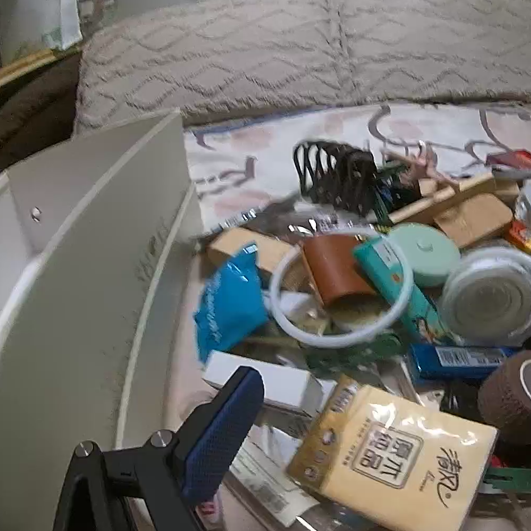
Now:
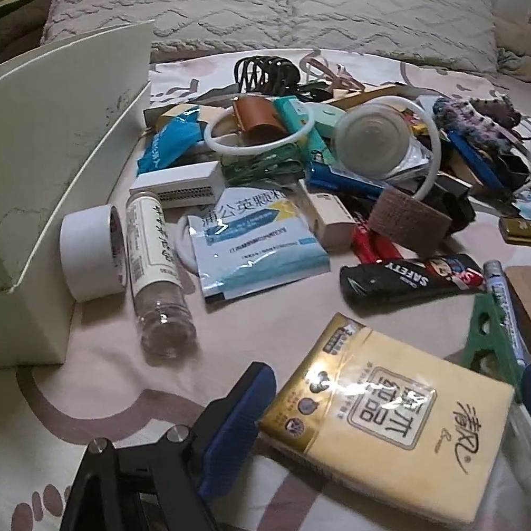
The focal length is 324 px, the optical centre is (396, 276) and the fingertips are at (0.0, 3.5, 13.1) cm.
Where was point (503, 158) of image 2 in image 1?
out of view
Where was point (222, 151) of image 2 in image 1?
[300, 338]
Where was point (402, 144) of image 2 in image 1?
[525, 303]
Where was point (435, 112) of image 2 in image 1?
out of view
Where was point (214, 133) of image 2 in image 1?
[283, 288]
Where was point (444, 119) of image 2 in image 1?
out of view
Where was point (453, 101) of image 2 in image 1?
out of view
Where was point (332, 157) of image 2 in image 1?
[439, 320]
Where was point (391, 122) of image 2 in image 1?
[511, 282]
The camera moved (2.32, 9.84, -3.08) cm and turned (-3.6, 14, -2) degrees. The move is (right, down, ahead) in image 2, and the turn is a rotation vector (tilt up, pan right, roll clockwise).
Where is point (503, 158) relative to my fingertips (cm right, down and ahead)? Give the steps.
In image 1: out of view, so can't triangulate
Estimated depth ≈ 26.2 cm
Right of the camera ≈ 9.5 cm
Down from the camera ≈ -10.4 cm
Offset = (right, down, depth) − fingertips = (9.5, -10.4, 26.2) − (0.0, 3.5, 13.1) = (9.5, -13.9, 13.1) cm
Between the fingers? no
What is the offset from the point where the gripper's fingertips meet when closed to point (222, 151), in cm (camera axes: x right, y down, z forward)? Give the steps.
In image 1: (300, 338)
Lens distortion: too large to triangulate
Estimated depth ≈ 17.3 cm
Right of the camera ≈ -11.0 cm
Down from the camera ≈ -7.9 cm
Offset = (right, down, depth) − fingertips = (-11.0, -7.9, 17.3) − (0.0, 3.5, 13.1) = (-11.0, -11.4, 4.2) cm
Between the fingers? no
